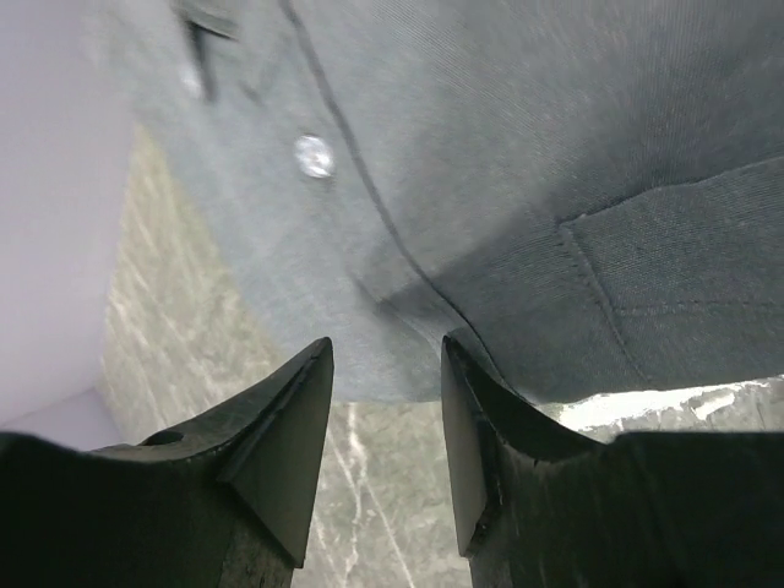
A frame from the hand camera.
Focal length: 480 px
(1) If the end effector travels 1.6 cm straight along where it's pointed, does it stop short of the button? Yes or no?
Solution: Yes.
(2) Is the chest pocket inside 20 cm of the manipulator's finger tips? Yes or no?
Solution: Yes.
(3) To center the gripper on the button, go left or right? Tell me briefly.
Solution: For the button, it's left.
